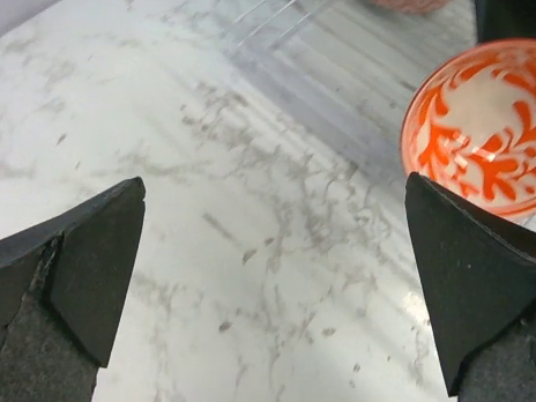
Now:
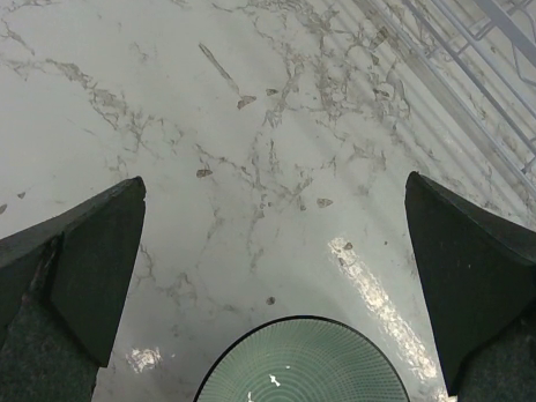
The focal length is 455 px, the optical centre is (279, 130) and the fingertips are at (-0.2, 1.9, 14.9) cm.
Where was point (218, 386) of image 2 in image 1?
out of view
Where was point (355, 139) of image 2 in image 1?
[345, 267]
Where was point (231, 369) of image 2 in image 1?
out of view
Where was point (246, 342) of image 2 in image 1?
out of view
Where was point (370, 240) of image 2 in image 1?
[374, 359]
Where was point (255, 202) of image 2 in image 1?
[271, 344]
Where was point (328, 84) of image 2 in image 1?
[315, 223]
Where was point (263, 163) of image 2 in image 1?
[272, 307]
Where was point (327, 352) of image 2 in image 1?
out of view
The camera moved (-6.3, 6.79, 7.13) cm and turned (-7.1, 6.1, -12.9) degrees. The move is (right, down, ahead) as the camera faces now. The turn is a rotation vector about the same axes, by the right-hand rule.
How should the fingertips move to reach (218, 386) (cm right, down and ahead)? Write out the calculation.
Match in image 1: out of view, so can't triangulate
Depth ≈ 23.0 cm
Right of the camera ≈ -3.1 cm
Down from the camera ≈ 13.1 cm
Offset = (right, down, depth) − fingertips = (-3.1, 13.1, 23.0) − (-0.2, 1.9, 14.9) = (-2.9, 11.2, 8.1) cm
If I closed now, would that point be between the fingertips? no
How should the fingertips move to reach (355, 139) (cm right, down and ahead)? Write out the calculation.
Match in image 1: (345, 267)
Lens distortion: small
Corrected for the turn = (345, 267) rotated by (7.1, -6.1, 12.9) degrees = (270, 213)
Disparity in x = 270 − 355 = -85 px
Pixels from centre = 270 − 279 = -9 px
Depth = (focal length × move right − pixels from centre × move ahead) ÷ disparity = (455 × (-6.3) − (-9) × 7.13) ÷ (-85) = (-2866.5 − (-64.17)) ÷ (-85) = -2802.33 ÷ (-85) = 33.0 cm
Right of the camera = (x − centre x) × depth ÷ focal length = (355 − 279) × 33.0 ÷ 455 = 5.5 cm
Down from the camera = (y − centre y) × depth ÷ focal length = (139 − 130) × 33.0 ÷ 455 = 0.7 cm
Offset = (right, down, depth) − fingertips = (5.5, 0.7, 33.0) − (-0.2, 1.9, 14.9) = (5.7, -1.2, 18.1) cm
If I closed now, would that point be between the fingertips? no
